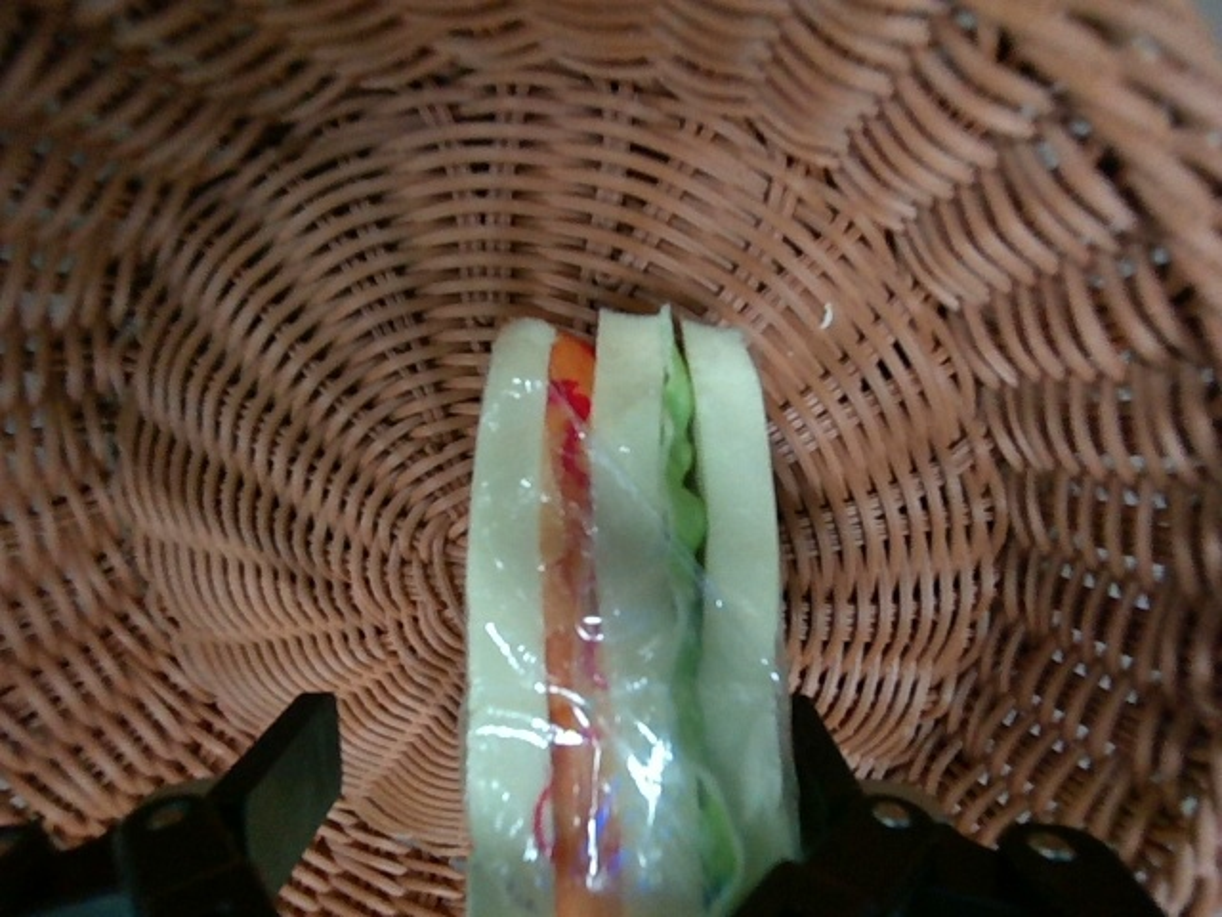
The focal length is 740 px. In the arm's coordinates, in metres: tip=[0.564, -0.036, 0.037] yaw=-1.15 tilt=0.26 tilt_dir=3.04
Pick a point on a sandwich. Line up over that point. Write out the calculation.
Sandwich: pixel (631, 633)
Going straight down, the gripper lands at: (579, 642)
Gap right in the image ≈ 0.020 m
Gap up in the image ≈ 0.046 m
Image right, in the arm's axes = (cos(yaw), sin(yaw)) = (cos(-1.15), sin(-1.15)) = (0.408, -0.913)
Image up, in the arm's axes = (-sin(yaw), cos(yaw)) = (0.913, 0.408)
Move = gap right · image right + gap up · image up = 0.020 · (0.408, -0.913) + 0.046 · (0.913, 0.408) = (0.050, 0.001) m
Goal = tip + move = (0.564, -0.036) + (0.050, 0.001) = (0.614, -0.035) m
Length of the move = √(0.050² + 0.001²) = 0.050 m
Lined up before the move (within 0.02 m)? 0.050 ≥ 0.02, so no
